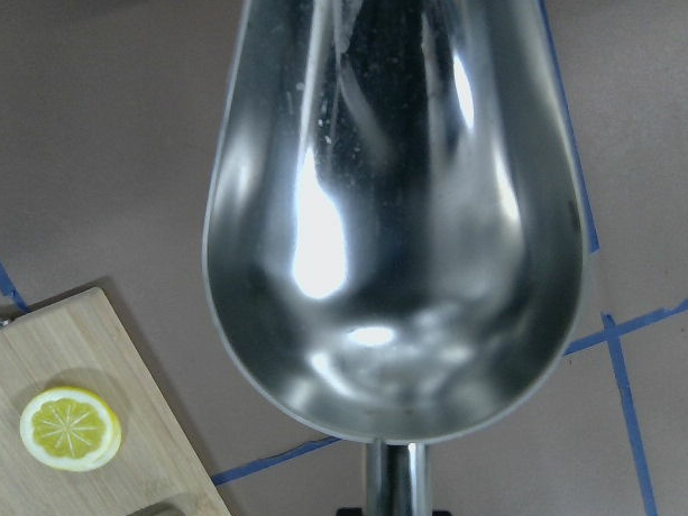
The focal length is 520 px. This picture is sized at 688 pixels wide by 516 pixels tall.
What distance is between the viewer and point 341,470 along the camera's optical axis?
1.391ft

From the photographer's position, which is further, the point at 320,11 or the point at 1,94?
the point at 1,94

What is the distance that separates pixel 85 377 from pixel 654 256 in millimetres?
428

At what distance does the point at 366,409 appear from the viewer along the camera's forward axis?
5.56 inches

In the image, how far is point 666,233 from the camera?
0.39 metres

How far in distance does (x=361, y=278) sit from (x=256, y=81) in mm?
74

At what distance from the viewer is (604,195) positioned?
376 millimetres

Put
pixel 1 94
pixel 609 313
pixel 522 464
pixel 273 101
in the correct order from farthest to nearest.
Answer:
pixel 522 464
pixel 609 313
pixel 1 94
pixel 273 101

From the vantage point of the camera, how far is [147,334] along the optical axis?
0.38 m

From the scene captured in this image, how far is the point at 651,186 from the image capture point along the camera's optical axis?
37.7 cm

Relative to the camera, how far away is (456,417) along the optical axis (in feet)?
0.47

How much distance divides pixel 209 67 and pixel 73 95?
86 millimetres

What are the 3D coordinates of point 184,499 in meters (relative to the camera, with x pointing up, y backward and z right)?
(-0.186, -0.400, -0.123)

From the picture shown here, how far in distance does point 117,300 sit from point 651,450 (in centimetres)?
45.7

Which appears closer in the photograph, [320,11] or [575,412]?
[320,11]

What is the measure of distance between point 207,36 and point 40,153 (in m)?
0.13

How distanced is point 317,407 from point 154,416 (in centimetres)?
27.6

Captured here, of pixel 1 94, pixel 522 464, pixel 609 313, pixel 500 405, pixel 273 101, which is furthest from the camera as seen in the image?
pixel 522 464

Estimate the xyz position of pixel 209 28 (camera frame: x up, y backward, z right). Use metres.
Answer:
(0.141, -0.320, -0.083)

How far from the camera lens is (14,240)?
34.8 centimetres

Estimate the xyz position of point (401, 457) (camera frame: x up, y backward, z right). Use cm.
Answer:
(-4.8, -12.5, 1.4)

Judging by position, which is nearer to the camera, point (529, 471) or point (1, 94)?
point (1, 94)

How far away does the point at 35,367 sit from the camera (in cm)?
35.7
